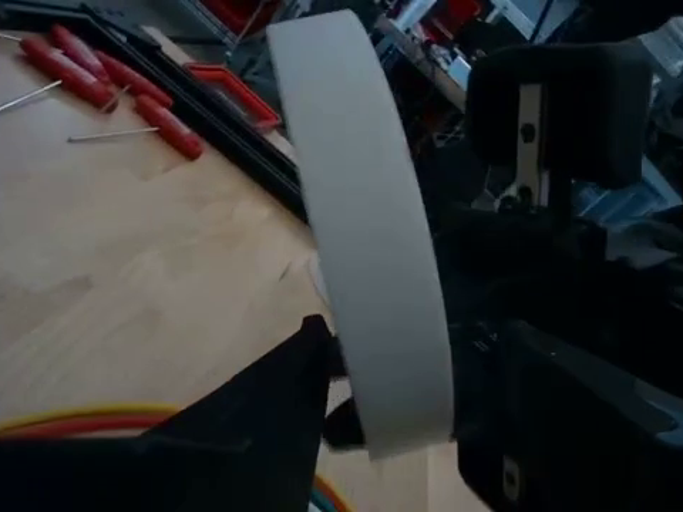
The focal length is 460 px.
The picture puts point (118, 411) at a depth of 0.23 metres.
The distance of point (49, 150) from point (86, 46) is about 0.17 metres.
The range from the camera to point (50, 33) is 0.43 metres.
In this image, the depth of point (49, 150) is roughly 0.33 metres.
Point (204, 431) lies at roughly 0.06 metres from the camera.
